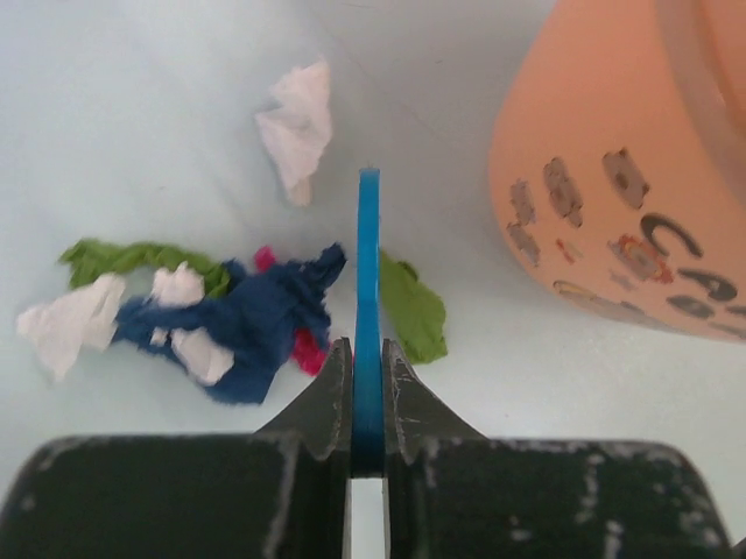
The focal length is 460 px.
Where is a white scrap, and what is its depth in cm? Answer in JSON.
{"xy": [296, 131], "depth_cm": 32.0}
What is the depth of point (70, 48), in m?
0.333
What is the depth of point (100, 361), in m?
0.324
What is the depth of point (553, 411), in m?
0.329
